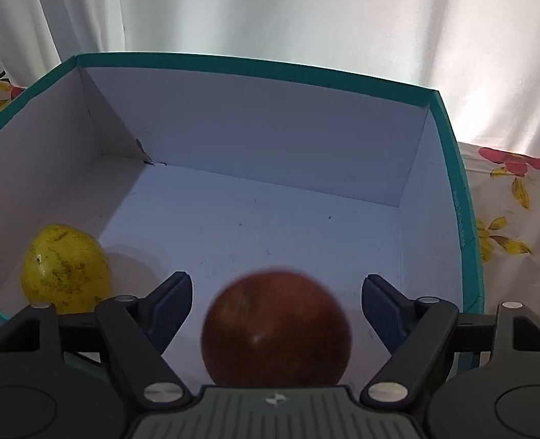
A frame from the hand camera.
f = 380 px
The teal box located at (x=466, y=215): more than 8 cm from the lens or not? yep
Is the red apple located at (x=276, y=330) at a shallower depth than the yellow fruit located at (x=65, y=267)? yep
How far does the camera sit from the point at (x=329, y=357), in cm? 11.6 cm
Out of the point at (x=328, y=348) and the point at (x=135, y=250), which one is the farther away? the point at (x=135, y=250)
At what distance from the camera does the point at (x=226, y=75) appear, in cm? 25.2 cm
